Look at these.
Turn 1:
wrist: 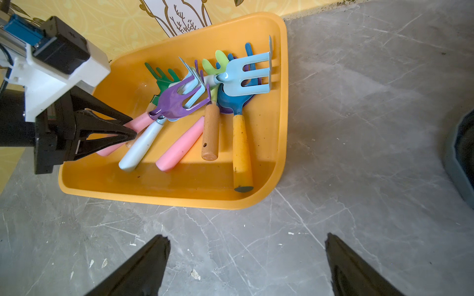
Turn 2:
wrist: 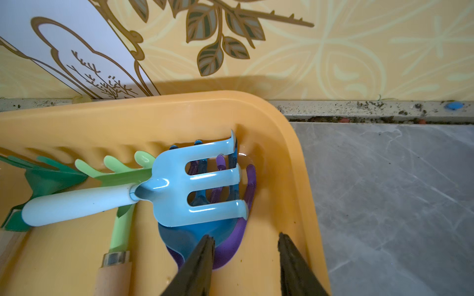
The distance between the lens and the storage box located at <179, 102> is 12.4 cm.
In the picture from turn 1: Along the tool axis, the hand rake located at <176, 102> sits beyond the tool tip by 19.4 cm.
